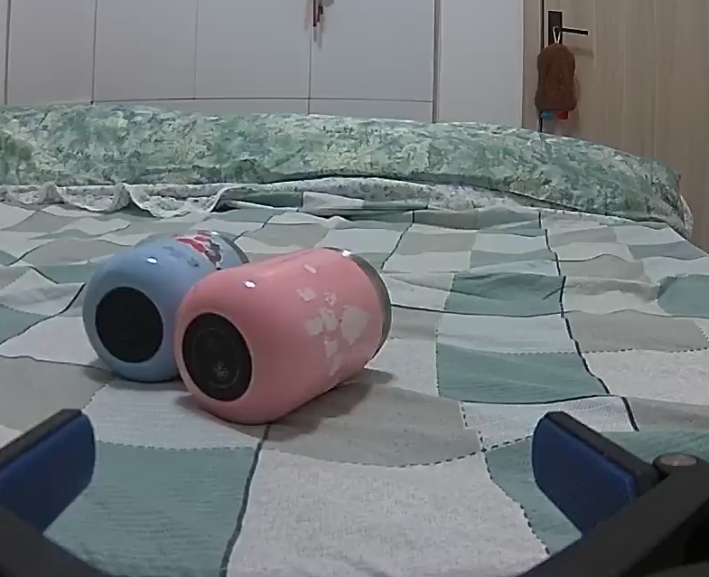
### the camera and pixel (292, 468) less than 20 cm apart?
no

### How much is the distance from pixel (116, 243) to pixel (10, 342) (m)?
0.37 m

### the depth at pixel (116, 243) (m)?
0.78 m

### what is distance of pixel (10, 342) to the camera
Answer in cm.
43 cm

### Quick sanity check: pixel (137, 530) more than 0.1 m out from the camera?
yes

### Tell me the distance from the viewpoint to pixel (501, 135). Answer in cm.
119 cm

